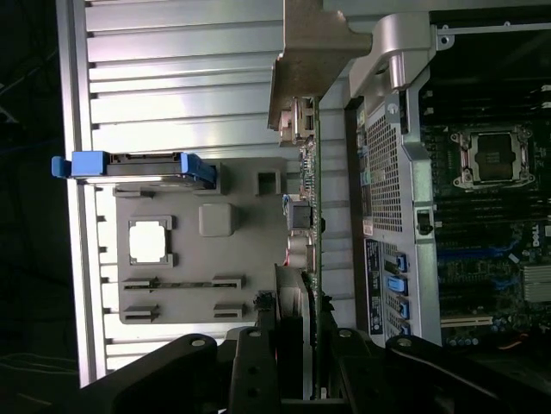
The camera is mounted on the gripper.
So how far away from us is pixel (380, 179) in this picture?
Options: 1203 mm | 345 mm | 644 mm
Answer: 345 mm
So how far away from us is pixel (340, 338) in this picture?
Options: 109 mm | 210 mm
Answer: 109 mm
So how far away from us is pixel (53, 203) in this picture?
Options: 1283 mm | 2376 mm | 693 mm
Answer: 1283 mm
